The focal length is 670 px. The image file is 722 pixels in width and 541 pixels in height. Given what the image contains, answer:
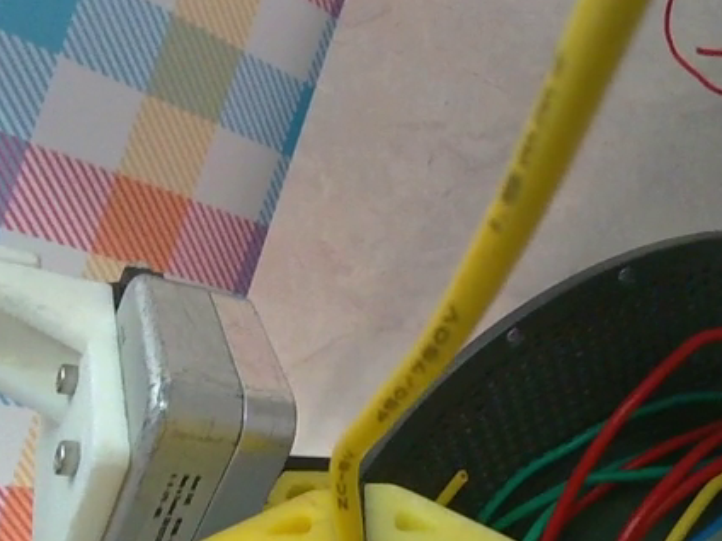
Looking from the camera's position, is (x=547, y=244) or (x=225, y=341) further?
(x=547, y=244)

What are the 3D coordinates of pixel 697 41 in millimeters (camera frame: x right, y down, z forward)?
(205, -139, 413)

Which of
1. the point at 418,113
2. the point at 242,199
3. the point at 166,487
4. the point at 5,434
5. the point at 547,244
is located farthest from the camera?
the point at 242,199

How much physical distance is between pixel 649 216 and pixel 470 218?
0.142 m

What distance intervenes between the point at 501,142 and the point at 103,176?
0.406 metres

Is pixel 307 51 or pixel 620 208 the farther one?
pixel 307 51

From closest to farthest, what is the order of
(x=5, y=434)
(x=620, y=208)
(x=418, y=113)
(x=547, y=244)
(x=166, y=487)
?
(x=166, y=487) → (x=620, y=208) → (x=547, y=244) → (x=418, y=113) → (x=5, y=434)

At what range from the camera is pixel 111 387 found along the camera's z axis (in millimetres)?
106

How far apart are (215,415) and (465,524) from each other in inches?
1.58

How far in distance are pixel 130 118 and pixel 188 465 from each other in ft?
2.119

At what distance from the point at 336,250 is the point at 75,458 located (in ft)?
1.749

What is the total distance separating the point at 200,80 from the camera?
0.716 metres

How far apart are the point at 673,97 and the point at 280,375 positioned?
1.267ft

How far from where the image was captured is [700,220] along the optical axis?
38.2cm

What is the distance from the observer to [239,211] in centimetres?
77.5

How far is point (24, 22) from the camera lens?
60.7 centimetres

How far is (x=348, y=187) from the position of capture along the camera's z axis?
0.646 meters

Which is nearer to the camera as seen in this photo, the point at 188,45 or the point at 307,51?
the point at 188,45

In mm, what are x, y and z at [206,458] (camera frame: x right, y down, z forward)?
(-24, 29, 101)

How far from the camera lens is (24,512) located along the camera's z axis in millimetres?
699

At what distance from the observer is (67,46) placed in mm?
632

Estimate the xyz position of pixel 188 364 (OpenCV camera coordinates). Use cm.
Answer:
(-2.6, 1.4, 10.1)

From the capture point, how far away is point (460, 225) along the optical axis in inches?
20.55
